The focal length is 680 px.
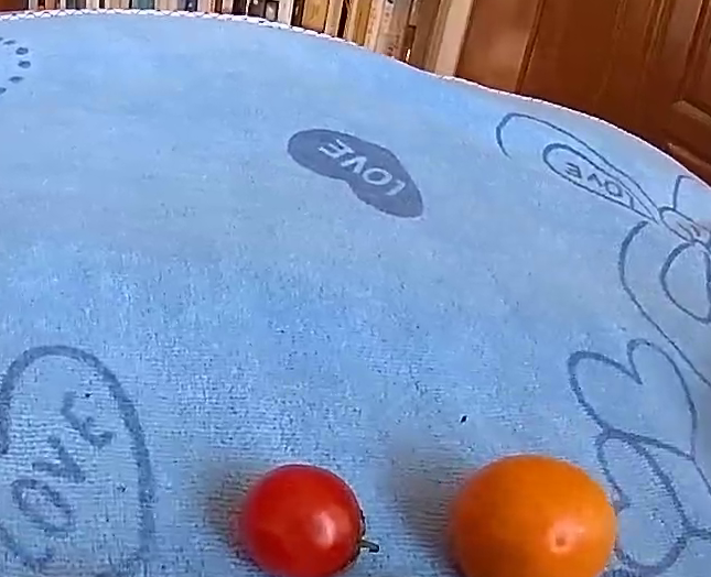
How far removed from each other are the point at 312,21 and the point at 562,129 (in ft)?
2.522

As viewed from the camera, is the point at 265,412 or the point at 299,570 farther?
the point at 265,412

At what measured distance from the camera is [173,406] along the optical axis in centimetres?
17.2

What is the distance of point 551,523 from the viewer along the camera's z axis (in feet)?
0.480

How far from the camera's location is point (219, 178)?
28.3 centimetres

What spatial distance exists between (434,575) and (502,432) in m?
0.062

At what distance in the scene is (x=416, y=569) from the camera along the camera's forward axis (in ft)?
0.510

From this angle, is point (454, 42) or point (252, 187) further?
point (454, 42)

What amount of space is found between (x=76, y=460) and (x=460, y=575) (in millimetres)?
100

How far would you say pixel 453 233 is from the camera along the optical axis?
30.2 cm

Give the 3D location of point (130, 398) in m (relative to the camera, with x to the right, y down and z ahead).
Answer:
(-0.059, 0.028, 0.169)

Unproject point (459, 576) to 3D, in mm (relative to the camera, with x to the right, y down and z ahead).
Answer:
(29, 69, 158)

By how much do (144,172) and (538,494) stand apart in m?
0.201

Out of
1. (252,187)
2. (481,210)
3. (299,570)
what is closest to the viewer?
(299,570)

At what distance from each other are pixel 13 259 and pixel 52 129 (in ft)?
0.365

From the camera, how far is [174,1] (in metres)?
1.164

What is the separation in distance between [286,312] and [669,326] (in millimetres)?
196

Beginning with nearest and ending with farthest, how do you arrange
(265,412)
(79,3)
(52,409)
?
1. (52,409)
2. (265,412)
3. (79,3)

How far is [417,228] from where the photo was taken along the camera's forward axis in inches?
11.64

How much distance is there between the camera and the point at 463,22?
4.094 ft

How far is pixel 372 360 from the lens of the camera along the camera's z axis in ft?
0.695

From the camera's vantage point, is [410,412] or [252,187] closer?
[410,412]

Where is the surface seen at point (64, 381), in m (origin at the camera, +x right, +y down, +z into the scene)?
(-0.076, 0.023, 0.166)
